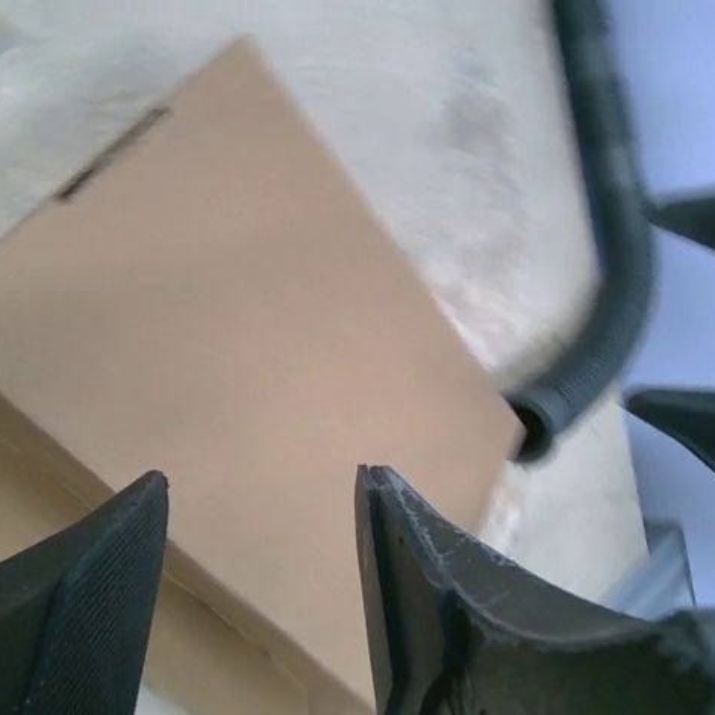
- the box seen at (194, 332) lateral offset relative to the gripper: Left: 3.4 cm.
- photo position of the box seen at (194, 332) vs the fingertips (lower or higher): Higher.
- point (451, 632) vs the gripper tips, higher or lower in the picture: Lower.
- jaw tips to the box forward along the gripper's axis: 9.4 cm.
